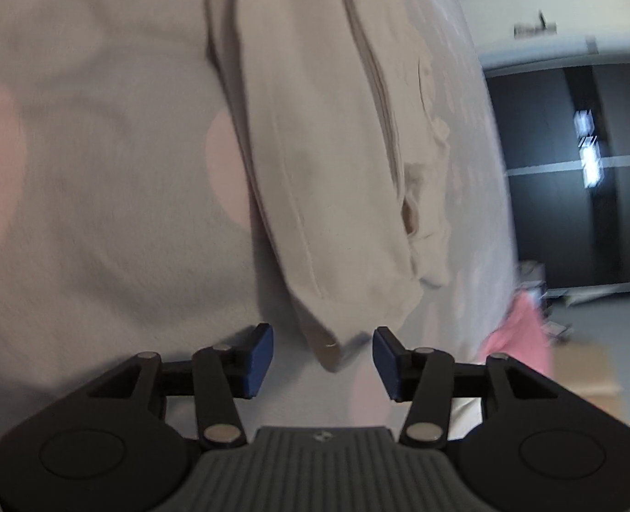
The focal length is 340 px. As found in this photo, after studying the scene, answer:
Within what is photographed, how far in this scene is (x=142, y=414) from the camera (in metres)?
0.058

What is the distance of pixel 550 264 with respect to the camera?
6.968 ft

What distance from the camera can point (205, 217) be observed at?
0.134 metres

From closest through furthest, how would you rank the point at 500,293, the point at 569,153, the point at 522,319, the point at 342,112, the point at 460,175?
1. the point at 342,112
2. the point at 460,175
3. the point at 500,293
4. the point at 522,319
5. the point at 569,153

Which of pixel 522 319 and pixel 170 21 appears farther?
pixel 522 319

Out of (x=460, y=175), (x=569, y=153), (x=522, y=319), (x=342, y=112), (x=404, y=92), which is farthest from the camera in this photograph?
(x=569, y=153)

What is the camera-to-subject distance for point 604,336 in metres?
1.503

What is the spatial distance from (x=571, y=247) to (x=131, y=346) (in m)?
2.712

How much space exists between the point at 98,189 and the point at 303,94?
11.9 cm

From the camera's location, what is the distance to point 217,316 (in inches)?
5.33

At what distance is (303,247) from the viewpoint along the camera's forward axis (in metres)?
0.165

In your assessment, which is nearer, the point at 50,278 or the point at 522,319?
the point at 50,278

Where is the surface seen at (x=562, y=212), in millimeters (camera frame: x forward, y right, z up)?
(1994, 1778, 312)

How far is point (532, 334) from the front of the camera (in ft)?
2.956

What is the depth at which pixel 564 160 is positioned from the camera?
1.902 metres

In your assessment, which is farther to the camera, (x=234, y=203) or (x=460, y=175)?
(x=460, y=175)

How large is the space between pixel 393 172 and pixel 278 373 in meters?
0.178

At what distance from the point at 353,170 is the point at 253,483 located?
18.0cm

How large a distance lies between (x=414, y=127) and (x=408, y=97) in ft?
0.111

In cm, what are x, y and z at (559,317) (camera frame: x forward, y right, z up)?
(195.5, 172.0, -44.1)

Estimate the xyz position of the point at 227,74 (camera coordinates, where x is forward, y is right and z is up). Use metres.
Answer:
(0.141, -0.041, 0.085)

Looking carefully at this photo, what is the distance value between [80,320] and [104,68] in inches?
3.51

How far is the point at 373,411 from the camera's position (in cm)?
23.5
